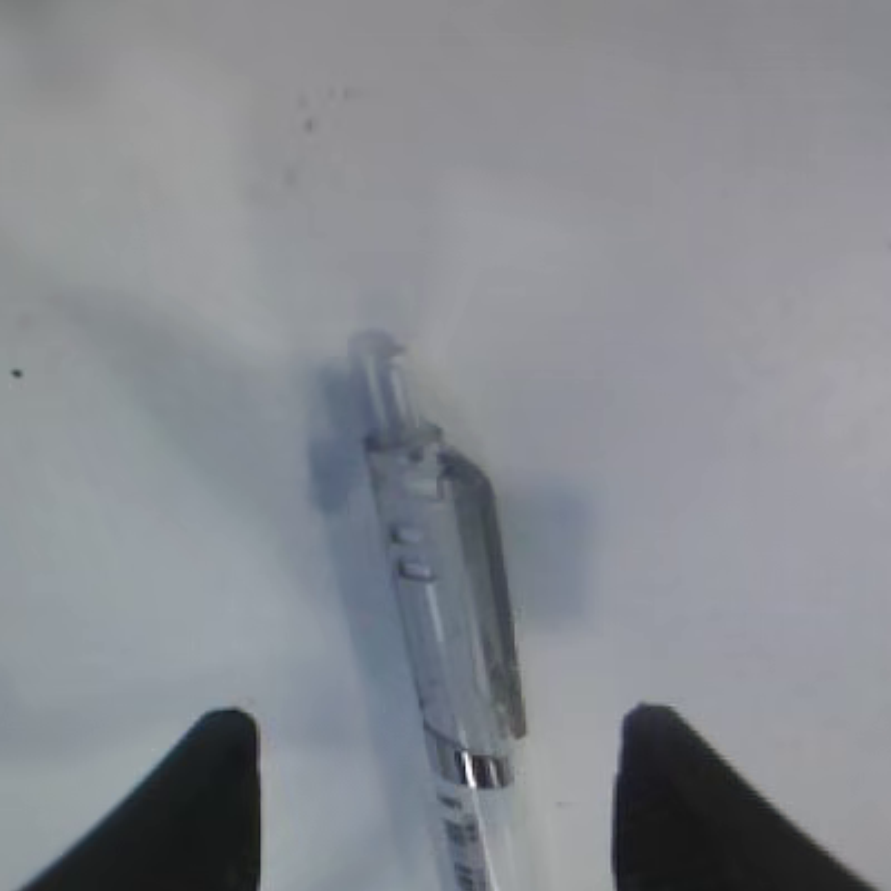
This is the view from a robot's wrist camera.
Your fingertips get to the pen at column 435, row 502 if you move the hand 0.0 cm left, 2.1 cm up and 3.2 cm forward.
